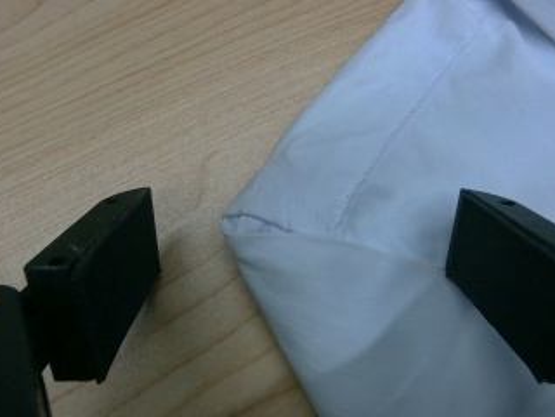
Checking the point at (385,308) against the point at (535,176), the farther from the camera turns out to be the point at (535,176).
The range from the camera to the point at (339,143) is 4.2 inches.
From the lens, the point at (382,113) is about 4.4 inches away.
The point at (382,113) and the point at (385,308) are 2.3 inches apart.
